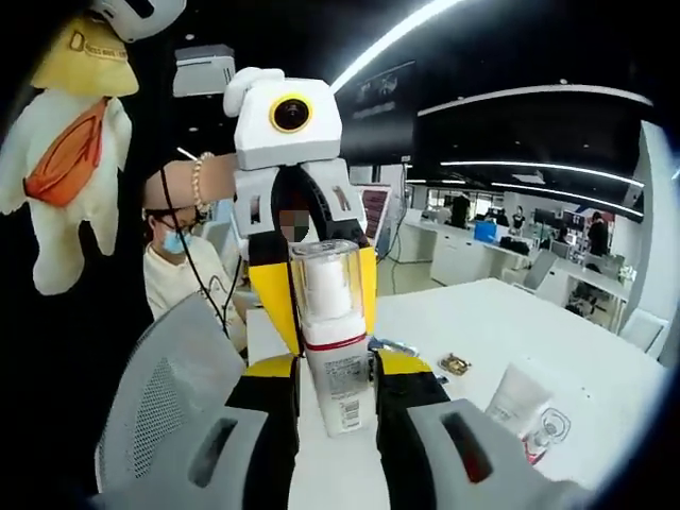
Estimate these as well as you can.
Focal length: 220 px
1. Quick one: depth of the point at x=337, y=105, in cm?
79.6 cm
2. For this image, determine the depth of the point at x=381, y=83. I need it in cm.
57.8 cm
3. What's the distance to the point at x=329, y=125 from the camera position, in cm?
13.9 cm
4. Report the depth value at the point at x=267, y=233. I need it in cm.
12.6 cm
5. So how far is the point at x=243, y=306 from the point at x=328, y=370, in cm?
79.9 cm
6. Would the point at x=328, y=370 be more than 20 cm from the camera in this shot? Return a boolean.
false
